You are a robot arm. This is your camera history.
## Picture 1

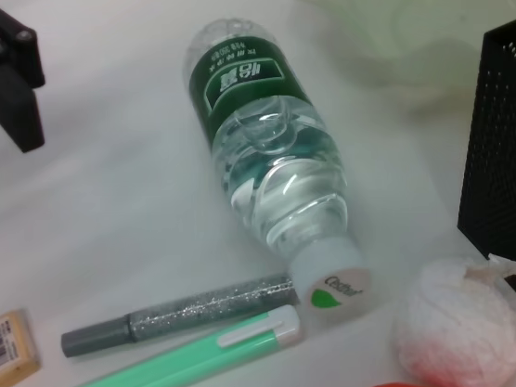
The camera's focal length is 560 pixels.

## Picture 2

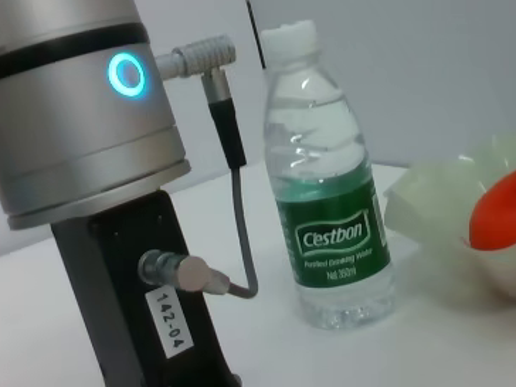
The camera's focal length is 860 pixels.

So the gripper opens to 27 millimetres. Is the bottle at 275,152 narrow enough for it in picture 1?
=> No
